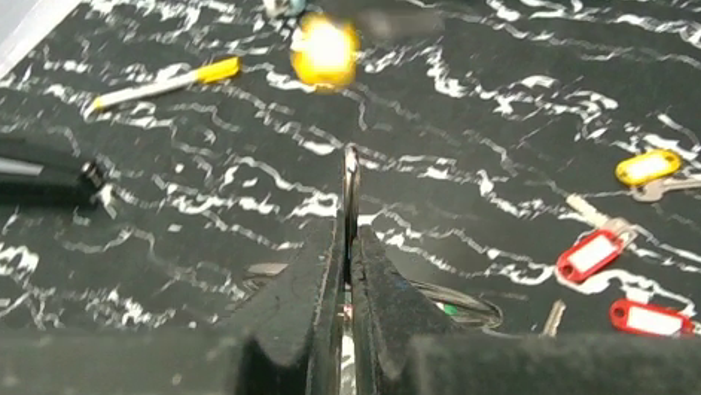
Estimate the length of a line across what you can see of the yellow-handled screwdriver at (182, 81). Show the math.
True span ≈ 14.9 cm
Endpoints: (89, 109), (239, 65)
Apparent span = √((239 - 89)² + (109 - 65)²) = 156 px
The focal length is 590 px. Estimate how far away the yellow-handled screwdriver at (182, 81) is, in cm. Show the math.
Depth = focal length · true span / apparent span = 590 · 14.9 / 156 = 56.4 cm
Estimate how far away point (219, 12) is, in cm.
61.4
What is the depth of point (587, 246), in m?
0.401
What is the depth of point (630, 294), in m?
0.382
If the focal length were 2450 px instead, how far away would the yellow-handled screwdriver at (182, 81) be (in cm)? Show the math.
Depth = focal length · true span / apparent span = 2450 · 14.9 / 156 = 234.0 cm
